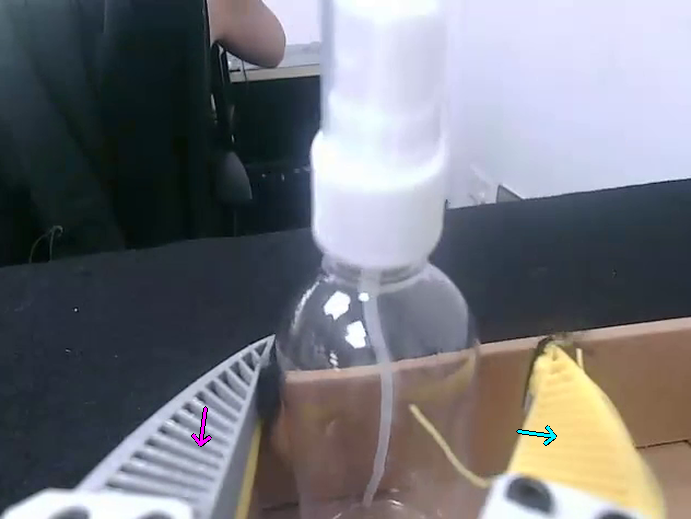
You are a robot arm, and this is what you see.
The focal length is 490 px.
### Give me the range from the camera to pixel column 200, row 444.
Looks like 92 millimetres.

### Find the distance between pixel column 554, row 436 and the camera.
Roughly 92 millimetres from the viewpoint.

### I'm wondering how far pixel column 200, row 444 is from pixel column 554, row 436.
Around 66 millimetres.

